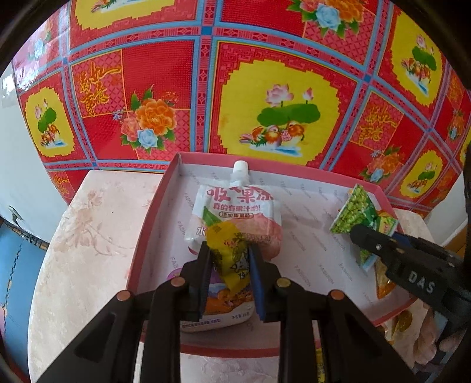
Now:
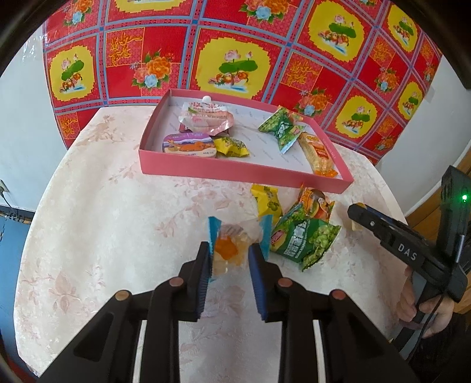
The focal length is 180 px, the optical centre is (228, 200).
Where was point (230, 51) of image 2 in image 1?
[276, 87]
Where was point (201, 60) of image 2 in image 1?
[225, 102]
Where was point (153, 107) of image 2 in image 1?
[156, 182]
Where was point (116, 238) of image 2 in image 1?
out of view
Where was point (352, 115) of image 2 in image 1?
[420, 174]
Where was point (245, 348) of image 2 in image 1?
out of view
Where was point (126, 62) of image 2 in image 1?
[105, 111]
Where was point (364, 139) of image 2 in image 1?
[423, 197]
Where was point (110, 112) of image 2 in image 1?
[98, 185]
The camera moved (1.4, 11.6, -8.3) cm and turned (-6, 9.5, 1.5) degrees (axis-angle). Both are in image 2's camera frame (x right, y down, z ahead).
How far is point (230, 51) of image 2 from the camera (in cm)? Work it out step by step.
In image 1: (276, 87)
Lens distortion: too large to triangulate
Estimated depth ≈ 20.3 cm
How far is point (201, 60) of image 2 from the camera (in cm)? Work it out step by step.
In image 1: (225, 102)
Lens distortion: too large to triangulate
Estimated depth ≈ 21.1 cm
